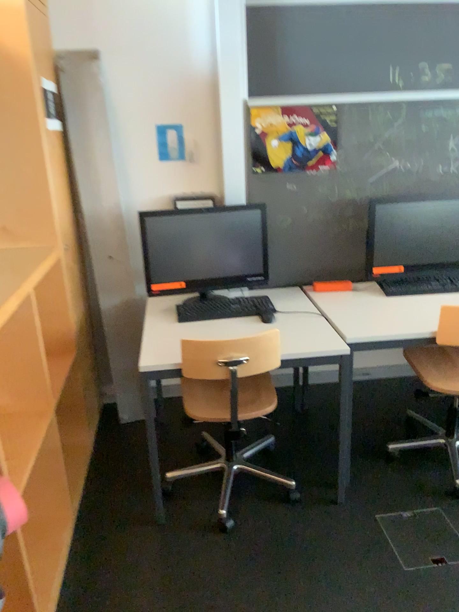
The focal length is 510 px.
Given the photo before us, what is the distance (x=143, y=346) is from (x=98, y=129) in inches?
46.7

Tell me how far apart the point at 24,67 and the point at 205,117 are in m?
0.93

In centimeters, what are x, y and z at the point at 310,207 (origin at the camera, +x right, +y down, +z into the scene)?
(42, -47, 259)

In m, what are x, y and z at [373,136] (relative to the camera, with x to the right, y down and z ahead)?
(0.71, -0.81, 2.51)

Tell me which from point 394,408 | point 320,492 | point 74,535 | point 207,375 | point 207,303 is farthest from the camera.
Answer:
point 394,408

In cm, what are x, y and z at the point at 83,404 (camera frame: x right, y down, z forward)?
(-72, 52, 252)

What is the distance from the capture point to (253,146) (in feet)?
8.17

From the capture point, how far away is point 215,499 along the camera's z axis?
224cm

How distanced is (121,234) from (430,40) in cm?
182

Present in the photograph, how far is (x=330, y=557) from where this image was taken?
1.91m

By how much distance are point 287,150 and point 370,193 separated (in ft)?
1.64

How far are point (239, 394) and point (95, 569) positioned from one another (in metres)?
0.84

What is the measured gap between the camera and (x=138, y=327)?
2682mm

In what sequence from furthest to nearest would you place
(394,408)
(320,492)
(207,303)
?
(394,408)
(207,303)
(320,492)

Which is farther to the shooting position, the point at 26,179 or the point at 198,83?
the point at 198,83

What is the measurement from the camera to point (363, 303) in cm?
241

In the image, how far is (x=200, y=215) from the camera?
2322mm

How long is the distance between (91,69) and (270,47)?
0.88 meters

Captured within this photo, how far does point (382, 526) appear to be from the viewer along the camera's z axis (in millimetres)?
2047

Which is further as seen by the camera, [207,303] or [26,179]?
[207,303]

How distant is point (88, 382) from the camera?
8.73ft

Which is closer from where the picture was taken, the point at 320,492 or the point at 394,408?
the point at 320,492

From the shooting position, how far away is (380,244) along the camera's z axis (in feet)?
8.14
